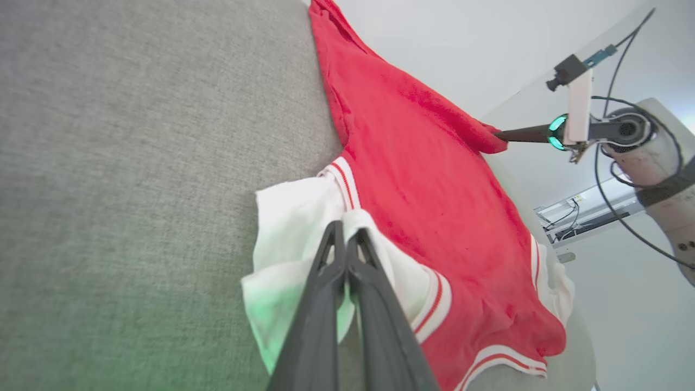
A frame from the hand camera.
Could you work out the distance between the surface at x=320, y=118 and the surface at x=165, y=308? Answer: approximately 5.7 in
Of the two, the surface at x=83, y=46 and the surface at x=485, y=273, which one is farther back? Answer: the surface at x=485, y=273
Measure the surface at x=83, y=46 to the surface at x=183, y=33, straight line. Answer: approximately 2.1 in
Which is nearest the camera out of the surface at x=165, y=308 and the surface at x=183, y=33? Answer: the surface at x=165, y=308
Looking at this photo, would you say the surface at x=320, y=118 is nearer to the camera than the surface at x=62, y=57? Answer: no
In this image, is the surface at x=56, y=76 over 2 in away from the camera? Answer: yes
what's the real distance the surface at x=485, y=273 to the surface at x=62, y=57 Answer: approximately 12.2 in
